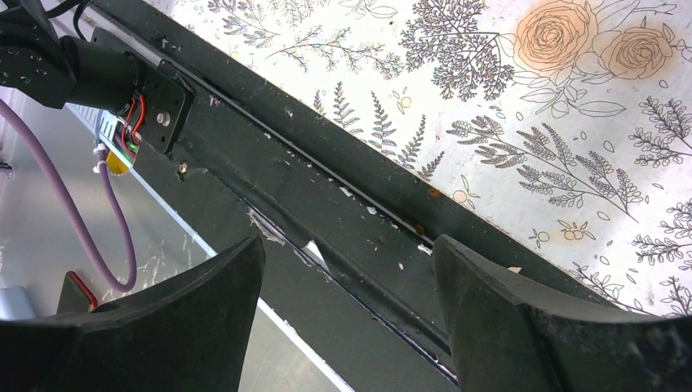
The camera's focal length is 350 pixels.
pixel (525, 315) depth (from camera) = 2.8 inches.
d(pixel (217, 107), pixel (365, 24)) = 6.3 inches.
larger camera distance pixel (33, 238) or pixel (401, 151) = Pixel (33, 238).
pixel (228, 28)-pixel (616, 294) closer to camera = Pixel (616, 294).
